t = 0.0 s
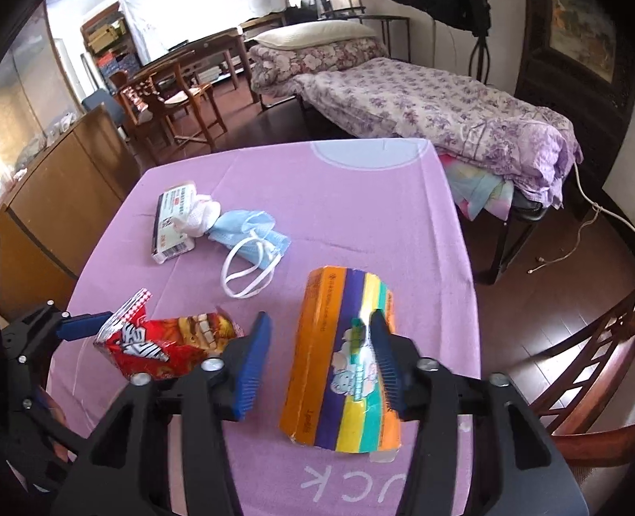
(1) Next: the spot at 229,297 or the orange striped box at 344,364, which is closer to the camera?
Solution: the orange striped box at 344,364
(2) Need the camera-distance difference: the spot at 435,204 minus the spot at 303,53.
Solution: about -79.6cm
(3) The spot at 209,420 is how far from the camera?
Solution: about 5.1cm
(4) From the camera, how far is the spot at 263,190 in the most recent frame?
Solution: about 26.2cm
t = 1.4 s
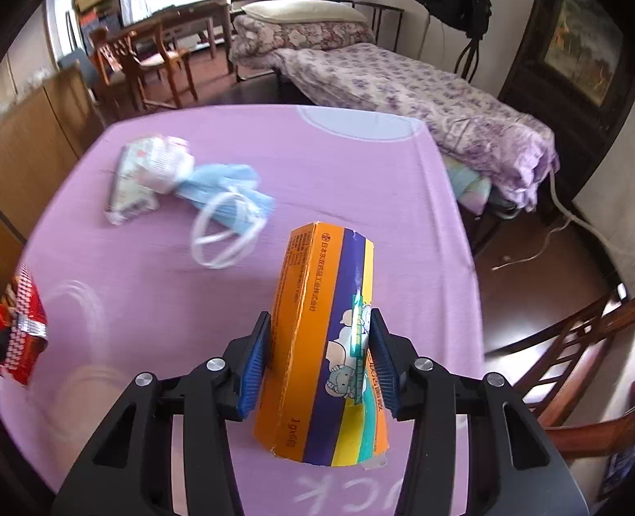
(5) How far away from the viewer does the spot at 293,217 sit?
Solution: about 17.2cm
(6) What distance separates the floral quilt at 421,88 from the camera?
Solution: about 77.5cm
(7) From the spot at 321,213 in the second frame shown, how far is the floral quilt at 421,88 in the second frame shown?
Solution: about 98.3cm
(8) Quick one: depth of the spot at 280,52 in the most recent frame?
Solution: about 87.5cm
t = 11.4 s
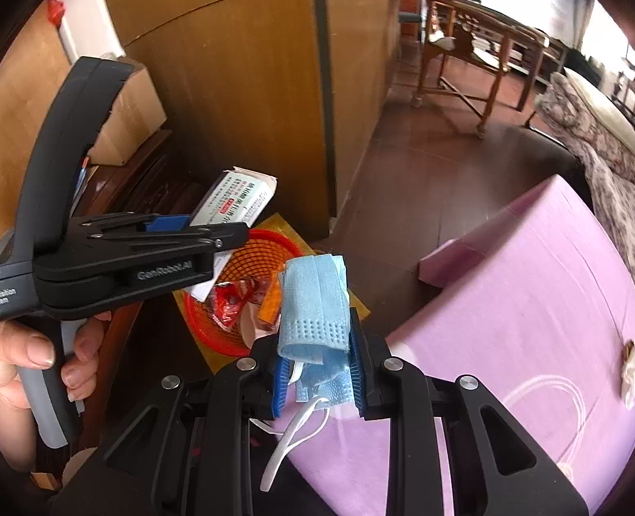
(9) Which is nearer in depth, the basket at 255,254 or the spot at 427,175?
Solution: the basket at 255,254
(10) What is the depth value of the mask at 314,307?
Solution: about 10.1cm
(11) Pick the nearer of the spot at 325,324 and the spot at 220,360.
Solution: the spot at 325,324
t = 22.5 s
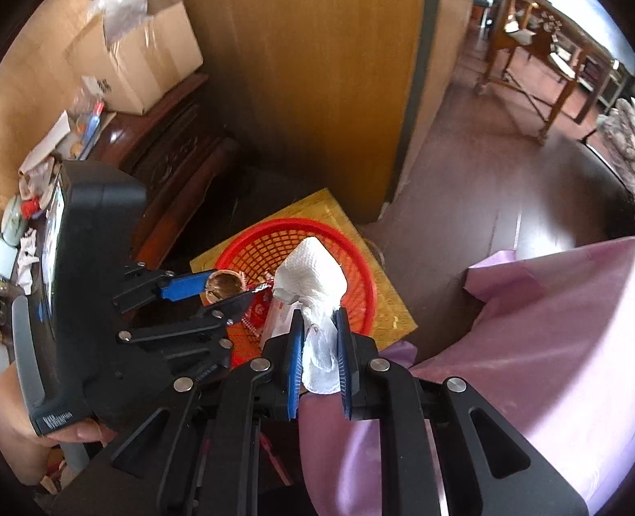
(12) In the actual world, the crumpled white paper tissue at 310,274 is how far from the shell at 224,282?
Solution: about 10.7cm
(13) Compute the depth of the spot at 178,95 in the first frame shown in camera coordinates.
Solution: about 104.0cm
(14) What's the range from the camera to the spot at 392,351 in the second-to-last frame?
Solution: about 16.9cm
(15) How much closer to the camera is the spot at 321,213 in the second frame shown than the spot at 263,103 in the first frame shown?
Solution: 141.4cm
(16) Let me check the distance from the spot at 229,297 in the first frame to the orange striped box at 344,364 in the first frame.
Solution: about 12.0cm
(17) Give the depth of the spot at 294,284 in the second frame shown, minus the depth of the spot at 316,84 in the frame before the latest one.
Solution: -26.5cm
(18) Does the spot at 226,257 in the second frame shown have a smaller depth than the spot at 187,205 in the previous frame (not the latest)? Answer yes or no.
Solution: yes
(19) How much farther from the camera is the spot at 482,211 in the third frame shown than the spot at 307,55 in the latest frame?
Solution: 49.3cm
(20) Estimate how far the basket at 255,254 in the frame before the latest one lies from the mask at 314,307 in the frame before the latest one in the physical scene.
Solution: about 38.0cm
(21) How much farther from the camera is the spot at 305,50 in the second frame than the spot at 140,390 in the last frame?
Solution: 82.9cm
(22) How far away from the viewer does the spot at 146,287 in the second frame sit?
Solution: about 14.1cm
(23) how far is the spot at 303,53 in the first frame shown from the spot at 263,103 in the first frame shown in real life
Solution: about 67.0cm
